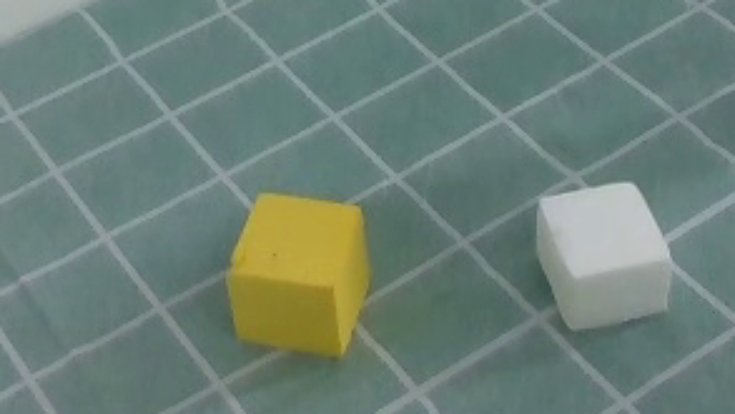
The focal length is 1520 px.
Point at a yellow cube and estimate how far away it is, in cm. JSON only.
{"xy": [299, 267], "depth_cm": 47.9}
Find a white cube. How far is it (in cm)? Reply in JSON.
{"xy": [600, 242], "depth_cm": 48.0}
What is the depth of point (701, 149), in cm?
55.2
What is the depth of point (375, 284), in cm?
51.8
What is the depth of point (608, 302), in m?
0.483
